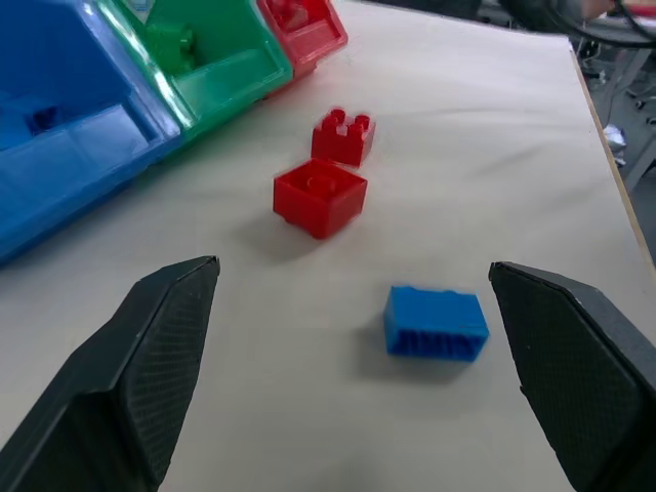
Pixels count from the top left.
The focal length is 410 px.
Q: width of the blue block near (428, 323)?
A: 24 mm
Q: Along whichever side is longest, how long is the blue block near (428, 323)?
A: 35 mm
Q: From where this photo was taken, how far away is the blue bin near (85, 123)?
A: 158 mm
Q: How far does the blue block near (428, 323) lie from the point of view of this shot?
A: 137 mm
